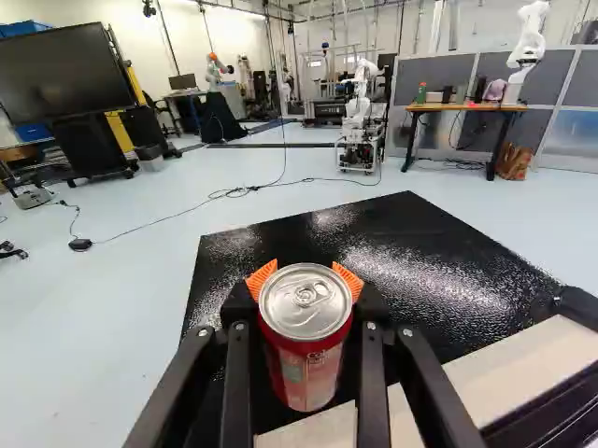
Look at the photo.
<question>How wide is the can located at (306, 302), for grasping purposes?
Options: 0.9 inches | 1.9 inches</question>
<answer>1.9 inches</answer>
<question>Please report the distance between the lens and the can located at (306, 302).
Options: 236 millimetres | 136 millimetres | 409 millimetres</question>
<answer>136 millimetres</answer>
